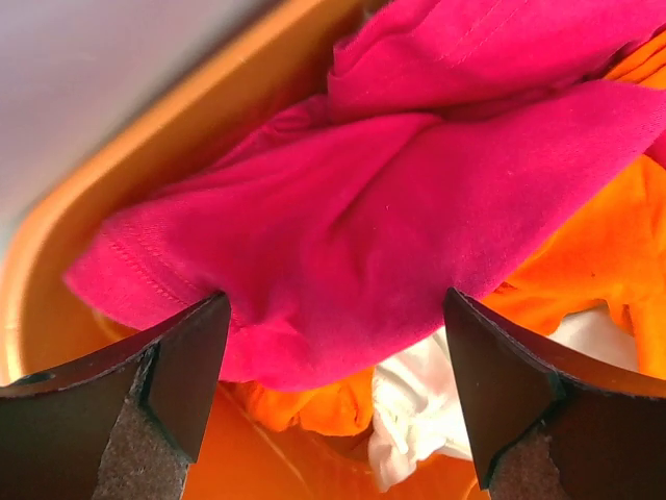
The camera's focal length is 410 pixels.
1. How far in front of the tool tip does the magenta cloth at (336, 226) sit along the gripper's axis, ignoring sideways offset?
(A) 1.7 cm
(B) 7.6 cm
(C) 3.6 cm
(A) 1.7 cm
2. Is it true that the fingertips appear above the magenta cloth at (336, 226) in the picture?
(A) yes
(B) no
(B) no
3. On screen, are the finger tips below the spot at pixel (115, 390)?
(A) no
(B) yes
(A) no
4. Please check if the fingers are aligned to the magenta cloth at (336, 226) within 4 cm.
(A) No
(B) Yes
(B) Yes
